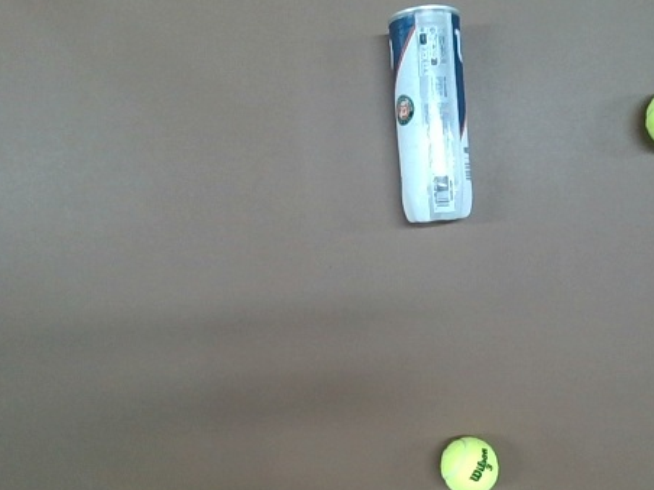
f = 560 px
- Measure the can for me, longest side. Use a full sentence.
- Along its longest axis, the can measures 21.0cm.
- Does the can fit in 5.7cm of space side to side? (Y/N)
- N
